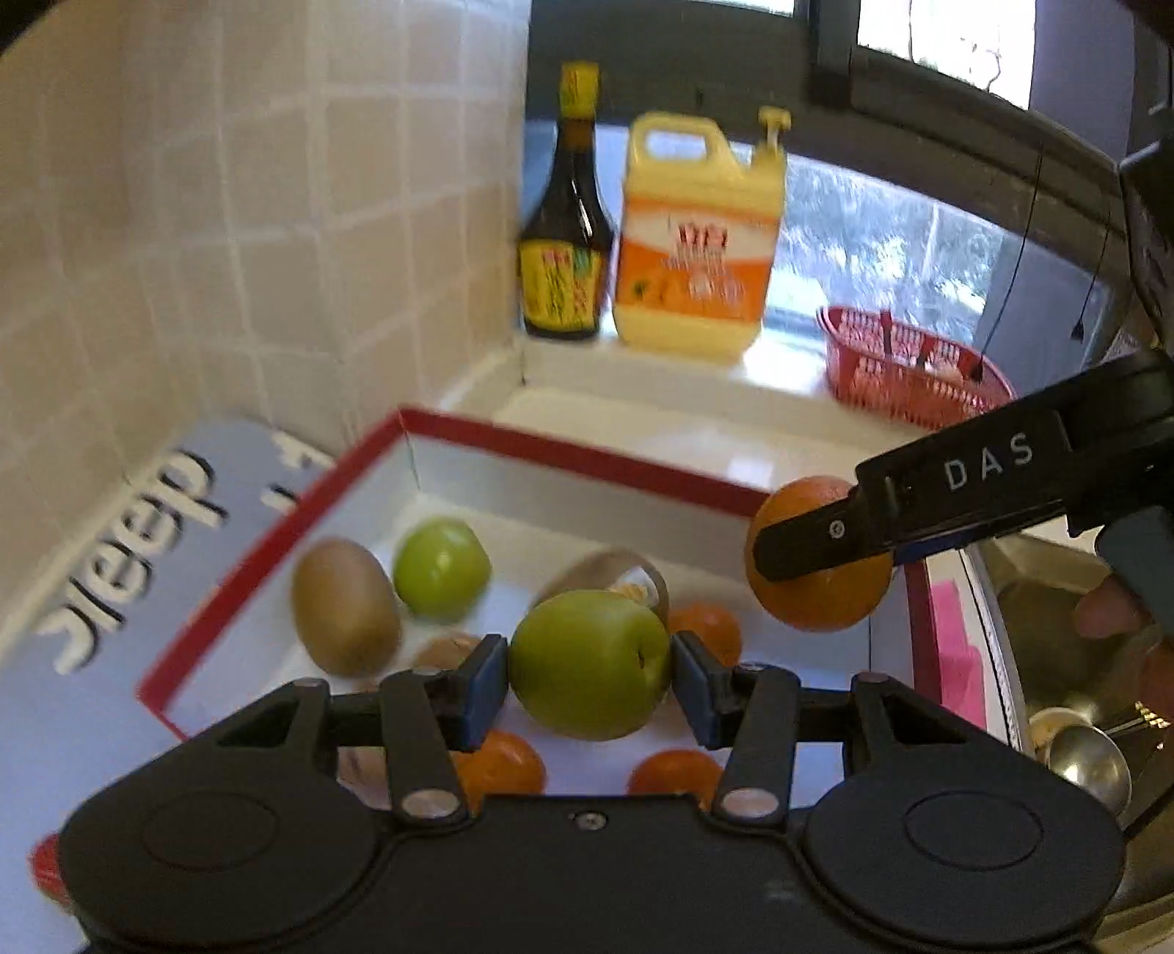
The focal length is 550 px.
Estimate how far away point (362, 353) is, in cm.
29.9
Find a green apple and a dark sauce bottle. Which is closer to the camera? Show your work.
Green apple: at (588, 665), depth ≈ 12.9 cm
Dark sauce bottle: at (566, 221), depth ≈ 43.6 cm
Compare the depths: 12.9 < 43.6
Closer to the camera: green apple
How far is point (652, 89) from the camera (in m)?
0.381
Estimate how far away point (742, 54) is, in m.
0.346
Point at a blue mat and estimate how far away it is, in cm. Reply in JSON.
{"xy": [125, 529], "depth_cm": 26.4}
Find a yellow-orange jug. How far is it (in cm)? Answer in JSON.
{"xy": [698, 235], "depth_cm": 42.0}
